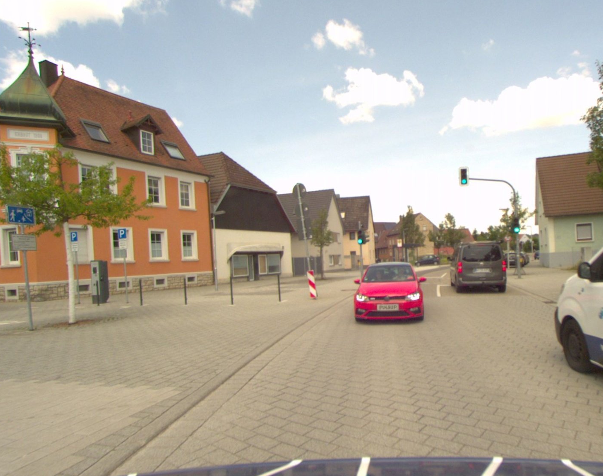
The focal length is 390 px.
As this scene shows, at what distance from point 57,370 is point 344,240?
40.8 metres

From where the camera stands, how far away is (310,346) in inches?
294

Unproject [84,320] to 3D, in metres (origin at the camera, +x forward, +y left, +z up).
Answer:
(13.61, 6.70, -2.68)

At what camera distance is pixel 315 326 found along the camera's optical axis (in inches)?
377

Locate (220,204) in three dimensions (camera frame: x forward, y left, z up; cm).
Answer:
(2905, 537, 229)

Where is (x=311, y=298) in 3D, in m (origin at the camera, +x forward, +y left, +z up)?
(14.38, -0.50, -2.25)

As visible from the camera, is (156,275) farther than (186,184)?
No

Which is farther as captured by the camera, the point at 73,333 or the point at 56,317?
the point at 56,317

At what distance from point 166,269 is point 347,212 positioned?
32957 mm

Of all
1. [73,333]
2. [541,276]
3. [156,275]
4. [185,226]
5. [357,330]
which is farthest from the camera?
[185,226]

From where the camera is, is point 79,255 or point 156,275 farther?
point 156,275

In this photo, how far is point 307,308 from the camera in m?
12.8

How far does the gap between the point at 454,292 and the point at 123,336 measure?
1172 centimetres

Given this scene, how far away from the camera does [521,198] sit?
2253cm

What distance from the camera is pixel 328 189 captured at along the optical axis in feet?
146

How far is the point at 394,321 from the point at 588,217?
27.1 meters

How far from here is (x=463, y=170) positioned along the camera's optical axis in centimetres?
2085

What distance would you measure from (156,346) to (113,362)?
1197 millimetres

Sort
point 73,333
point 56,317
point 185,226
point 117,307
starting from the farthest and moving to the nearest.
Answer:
point 185,226 → point 117,307 → point 56,317 → point 73,333

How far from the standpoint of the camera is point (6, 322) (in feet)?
47.0

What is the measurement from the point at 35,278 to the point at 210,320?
12882 mm

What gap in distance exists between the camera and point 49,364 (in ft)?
24.7

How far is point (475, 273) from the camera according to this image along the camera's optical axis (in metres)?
12.9
